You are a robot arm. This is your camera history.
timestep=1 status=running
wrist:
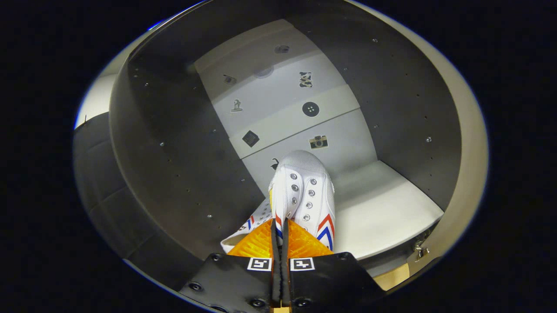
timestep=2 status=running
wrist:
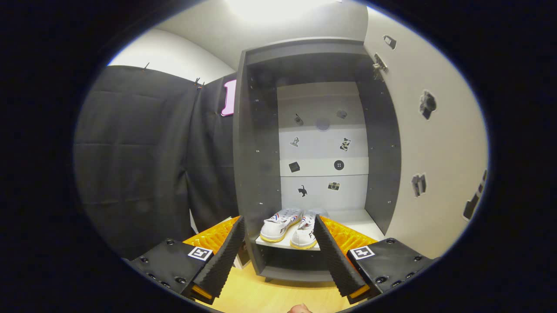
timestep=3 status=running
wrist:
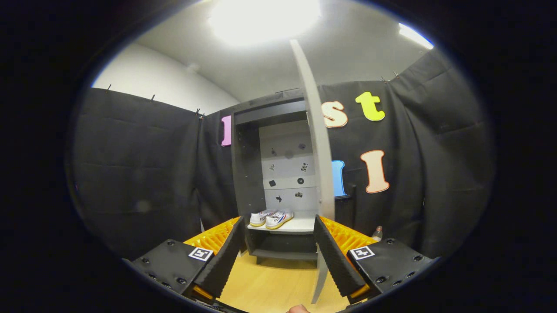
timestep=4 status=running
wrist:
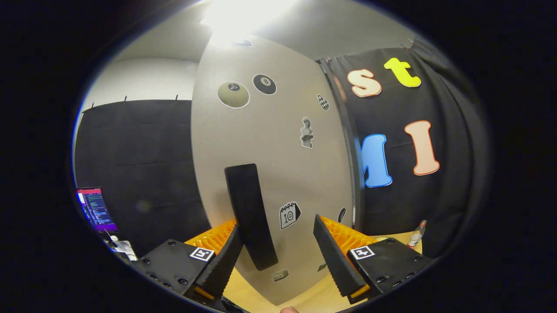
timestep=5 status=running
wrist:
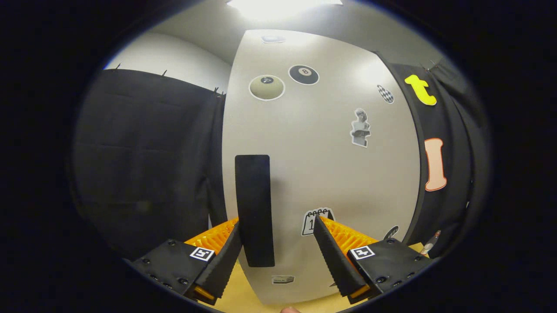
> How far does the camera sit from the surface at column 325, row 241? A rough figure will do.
Estimated at 103 mm.
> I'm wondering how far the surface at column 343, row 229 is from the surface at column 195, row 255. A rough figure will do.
Looks like 119 mm.
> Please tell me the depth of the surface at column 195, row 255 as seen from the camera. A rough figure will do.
It's about 56 mm away.
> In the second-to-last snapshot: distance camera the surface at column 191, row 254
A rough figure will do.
Close to 58 mm.
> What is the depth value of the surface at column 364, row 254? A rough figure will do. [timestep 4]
Roughly 60 mm.
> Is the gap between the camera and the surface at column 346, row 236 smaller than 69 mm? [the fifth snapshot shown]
No.
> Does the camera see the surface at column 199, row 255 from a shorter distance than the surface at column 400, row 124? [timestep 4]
Yes.
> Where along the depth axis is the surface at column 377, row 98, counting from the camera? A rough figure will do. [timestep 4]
About 585 mm.
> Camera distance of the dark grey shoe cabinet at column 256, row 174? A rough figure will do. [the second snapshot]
The camera is 380 mm from the dark grey shoe cabinet at column 256, row 174.
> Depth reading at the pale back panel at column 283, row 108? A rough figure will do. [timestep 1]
Around 320 mm.
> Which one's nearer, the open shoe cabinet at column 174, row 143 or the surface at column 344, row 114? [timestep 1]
The open shoe cabinet at column 174, row 143, by the look of it.
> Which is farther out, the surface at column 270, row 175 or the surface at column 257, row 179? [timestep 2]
I think the surface at column 270, row 175.
